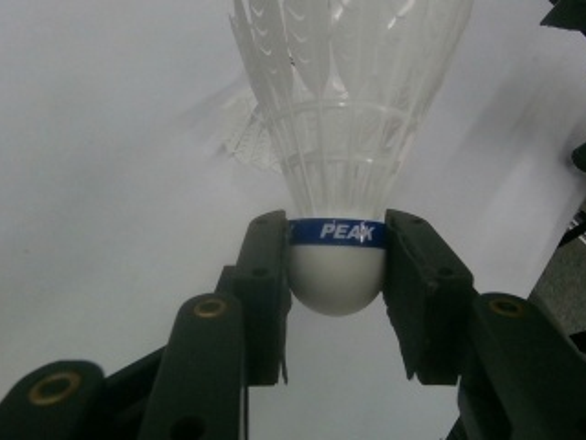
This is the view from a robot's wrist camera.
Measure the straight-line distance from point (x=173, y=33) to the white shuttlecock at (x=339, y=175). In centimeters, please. 24
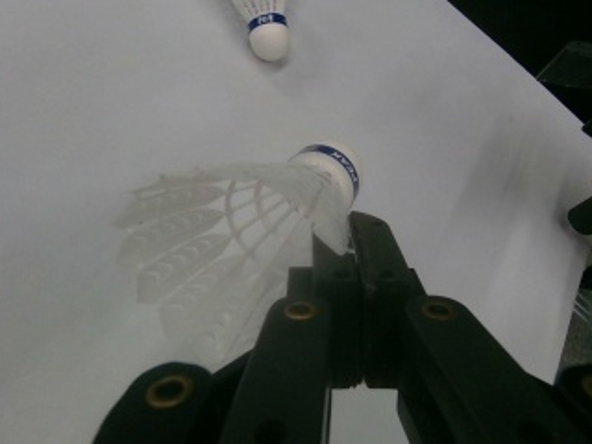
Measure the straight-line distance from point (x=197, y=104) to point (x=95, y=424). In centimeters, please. 16
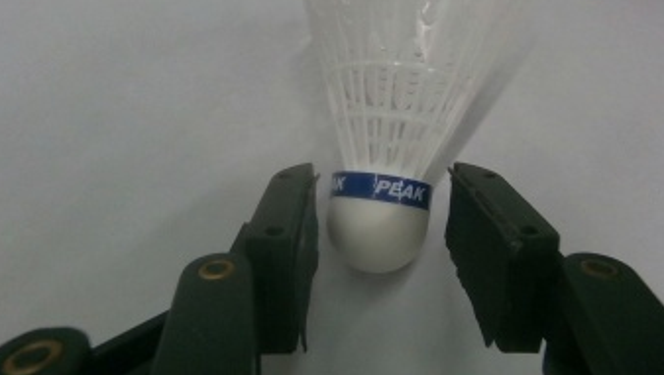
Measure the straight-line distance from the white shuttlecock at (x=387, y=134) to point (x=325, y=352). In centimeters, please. 6
